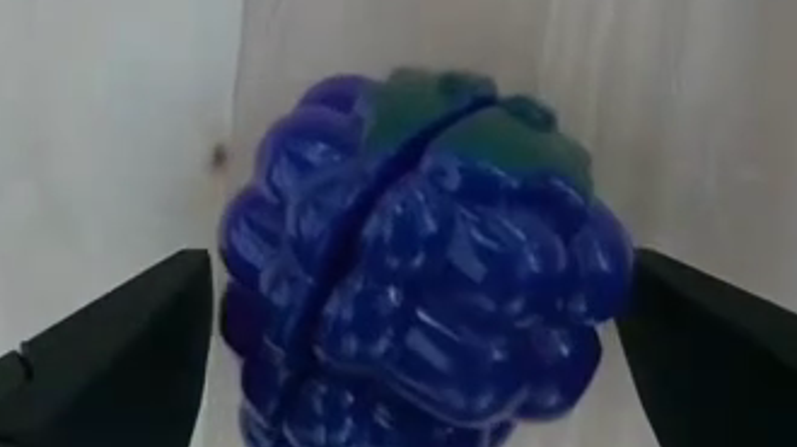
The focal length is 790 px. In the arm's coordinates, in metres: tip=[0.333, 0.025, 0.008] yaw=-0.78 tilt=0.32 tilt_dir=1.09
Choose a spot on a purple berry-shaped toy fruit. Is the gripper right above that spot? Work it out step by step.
Purple berry-shaped toy fruit: at (414, 293)
Going straight down, the gripper lands at: (421, 289)
Error right in the image ≈ -0.001 m
Error up in the image ≈ 0.005 m
Image right, in the arm's axes = (cos(yaw), sin(yaw)) = (cos(-0.78), sin(-0.78)) = (0.711, -0.703)
Image up, in the arm's axes = (-sin(yaw), cos(yaw)) = (0.703, 0.711)
Move = error right · image right + error up · image up = -0.001 · (0.711, -0.703) + 0.005 · (0.703, 0.711) = (0.003, 0.004) m
Goal = tip + move = (0.333, 0.025) + (0.003, 0.004) = (0.336, 0.029) m
Distance to move = √(0.003² + 0.004²) = 0.005 m
Lined up (within 0.02 m)? 0.005 < 0.02, so yes
